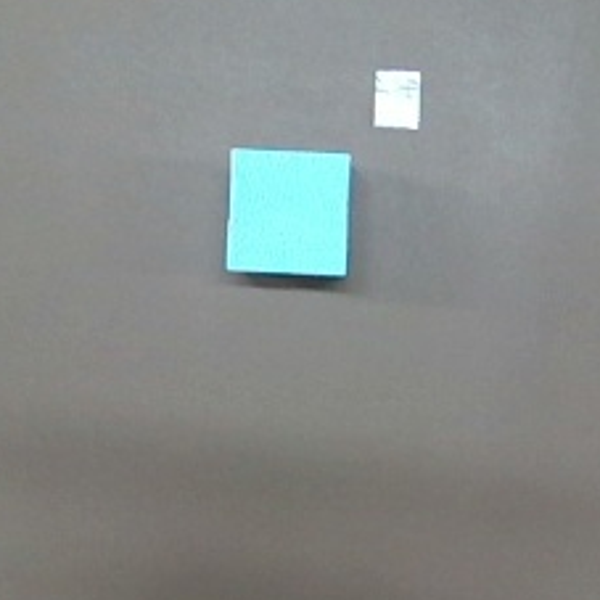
### Judging by the image, how wide do you think the blue block at pixel (x=289, y=196) is?
A: 27.9cm
B: 12.9cm
C: 6.0cm
C: 6.0cm

